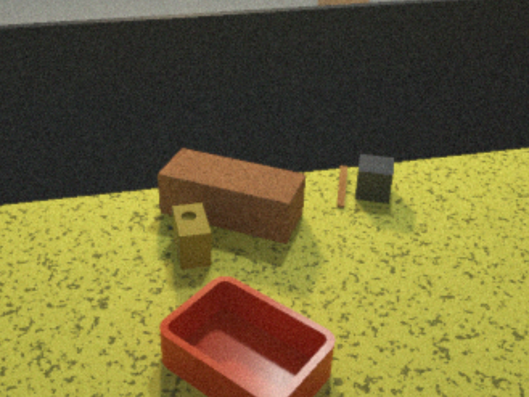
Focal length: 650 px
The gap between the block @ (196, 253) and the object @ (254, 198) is 2 cm.
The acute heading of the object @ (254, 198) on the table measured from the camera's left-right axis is 19 deg.
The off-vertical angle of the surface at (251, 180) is 90 deg.
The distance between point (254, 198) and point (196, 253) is 10 cm.
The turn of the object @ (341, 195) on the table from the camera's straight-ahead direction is 7 deg.
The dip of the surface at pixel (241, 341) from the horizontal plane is 0 deg.
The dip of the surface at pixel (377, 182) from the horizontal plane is 89 deg.
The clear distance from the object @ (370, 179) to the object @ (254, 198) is 8 cm.
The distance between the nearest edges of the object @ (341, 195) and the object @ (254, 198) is 5 cm.
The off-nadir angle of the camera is 56 deg.
